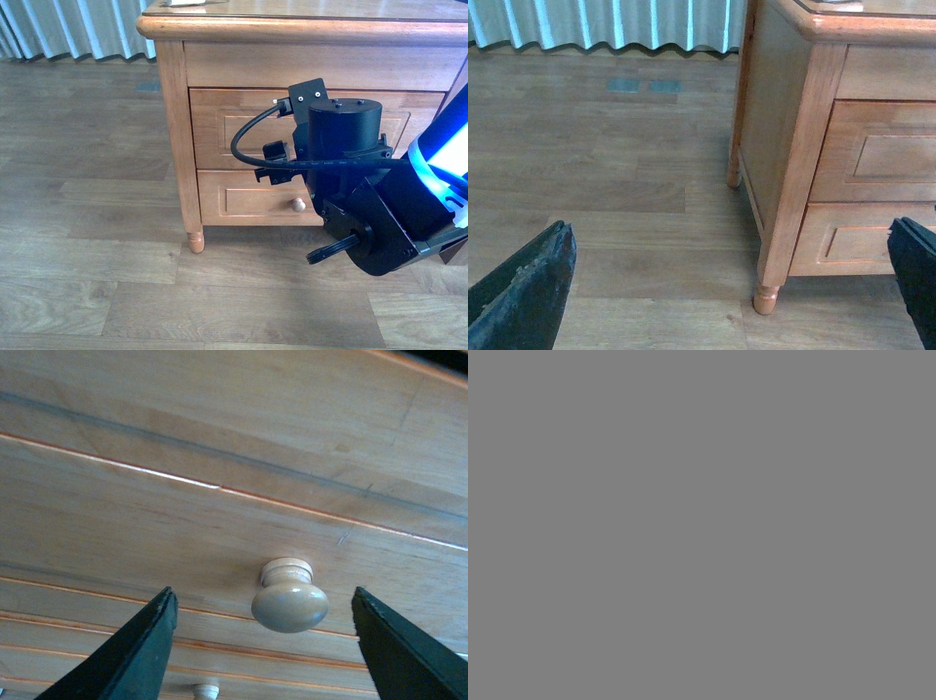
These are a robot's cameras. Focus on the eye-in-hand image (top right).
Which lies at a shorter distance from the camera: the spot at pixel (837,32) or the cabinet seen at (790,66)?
The spot at pixel (837,32) is nearer.

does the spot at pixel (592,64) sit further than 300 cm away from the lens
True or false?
False.

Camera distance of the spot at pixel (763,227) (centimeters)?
The spot at pixel (763,227) sits about 65.4 cm away.

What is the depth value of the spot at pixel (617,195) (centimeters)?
It's about 94.5 cm away.

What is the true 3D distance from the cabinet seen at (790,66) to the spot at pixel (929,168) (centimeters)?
roughly 22.5 cm

